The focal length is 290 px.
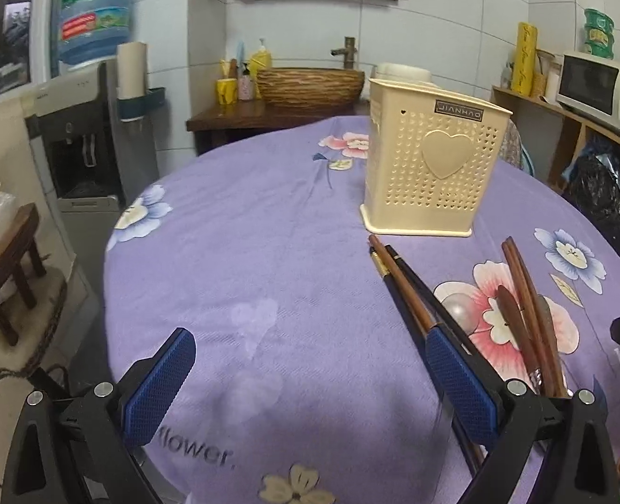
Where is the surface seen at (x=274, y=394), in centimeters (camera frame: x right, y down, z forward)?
(-2.2, 8.8, 16.1)

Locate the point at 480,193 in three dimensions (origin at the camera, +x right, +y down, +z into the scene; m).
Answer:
(0.186, -0.063, 0.271)

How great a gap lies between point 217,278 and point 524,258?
33.8 centimetres

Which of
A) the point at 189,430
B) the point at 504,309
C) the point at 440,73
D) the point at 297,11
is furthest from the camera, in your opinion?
the point at 440,73

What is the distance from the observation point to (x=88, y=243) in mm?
825

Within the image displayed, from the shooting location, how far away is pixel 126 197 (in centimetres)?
76.7

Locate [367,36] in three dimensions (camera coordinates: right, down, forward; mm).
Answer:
(251, -933, 978)

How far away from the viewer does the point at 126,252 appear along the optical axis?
0.867 feet

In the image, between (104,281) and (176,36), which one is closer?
(104,281)

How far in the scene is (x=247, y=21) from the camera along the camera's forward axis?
0.940 meters

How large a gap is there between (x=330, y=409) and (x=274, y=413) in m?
0.033

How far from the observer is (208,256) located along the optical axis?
0.263m

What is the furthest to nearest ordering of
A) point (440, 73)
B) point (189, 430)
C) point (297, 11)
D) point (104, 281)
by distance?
point (440, 73), point (297, 11), point (104, 281), point (189, 430)

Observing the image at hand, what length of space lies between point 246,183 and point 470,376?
367mm

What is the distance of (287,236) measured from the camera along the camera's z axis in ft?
0.956

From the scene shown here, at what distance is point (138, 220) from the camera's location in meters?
0.308

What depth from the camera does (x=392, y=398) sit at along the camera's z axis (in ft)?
0.525

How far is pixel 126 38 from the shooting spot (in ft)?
1.944

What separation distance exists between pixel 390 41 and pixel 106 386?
139.6cm

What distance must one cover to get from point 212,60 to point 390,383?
1198 mm

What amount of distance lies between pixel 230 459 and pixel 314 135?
1.902 ft

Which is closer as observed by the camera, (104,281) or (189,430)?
(189,430)

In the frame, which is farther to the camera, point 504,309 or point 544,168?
point 544,168
